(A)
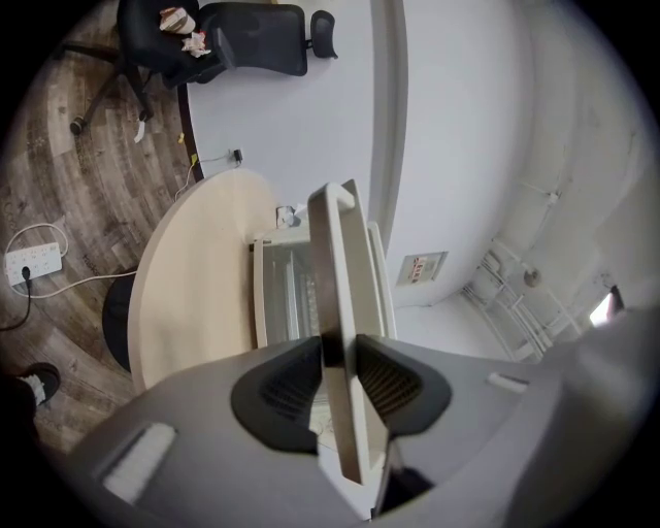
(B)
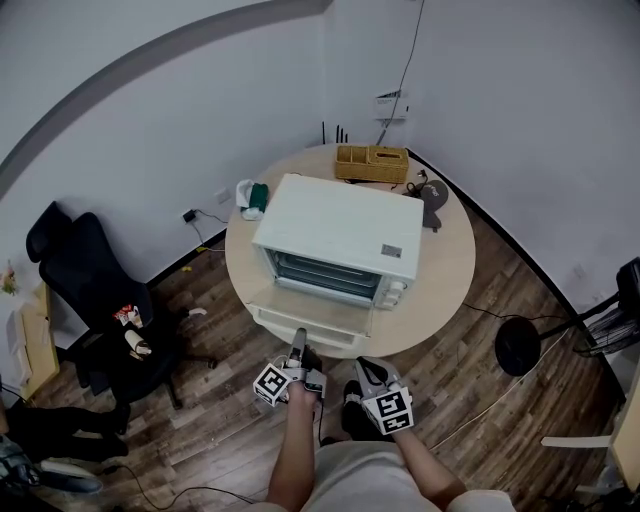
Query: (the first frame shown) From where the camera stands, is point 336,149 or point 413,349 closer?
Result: point 413,349
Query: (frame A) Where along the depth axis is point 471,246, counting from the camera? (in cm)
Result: 141.4 cm
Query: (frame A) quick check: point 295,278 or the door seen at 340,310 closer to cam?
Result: the door seen at 340,310
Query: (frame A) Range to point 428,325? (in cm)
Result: 172.5 cm
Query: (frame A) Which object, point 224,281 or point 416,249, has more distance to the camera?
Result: point 416,249
